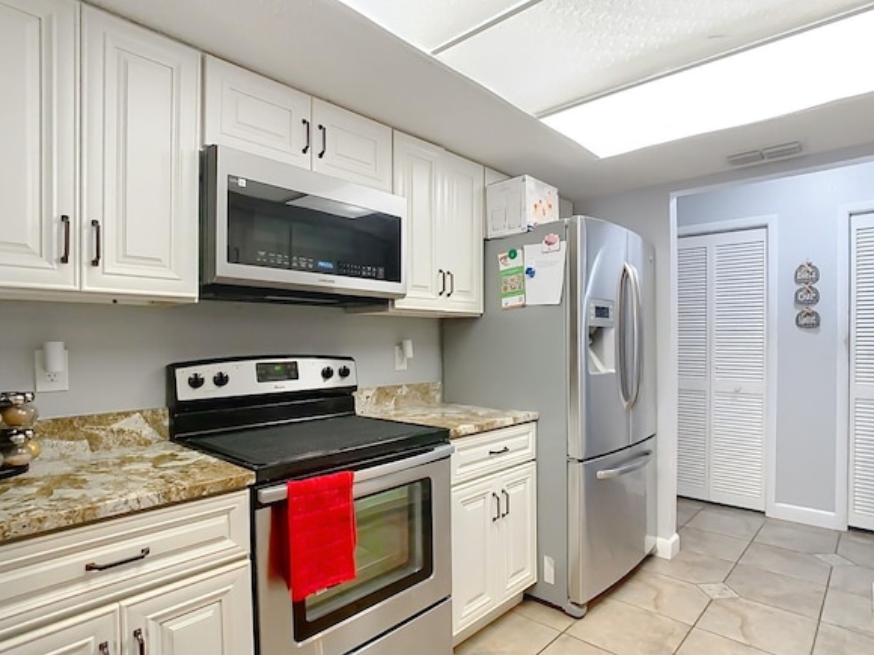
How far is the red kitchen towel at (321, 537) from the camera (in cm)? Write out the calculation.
Endpoints: (320, 476), (323, 592)
Actual size ~ 32.6 cm
Size in pixels = sqrt((323 - 320)**2 + (592 - 476)**2) = 116 px
Focal length ~ 510 px
Depth = focal length * actual size / size in pixels = 510 * 32.6 / 116 = 143.3 cm
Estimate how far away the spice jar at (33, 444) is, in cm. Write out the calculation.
Endpoints: (28, 429), (37, 457)
Actual size ~ 7.8 cm
Size in pixels = sqrt((37 - 28)**2 + (457 - 429)**2) = 29 px
Depth = focal length * actual size / size in pixels = 510 * 7.8 / 29 = 137.2 cm
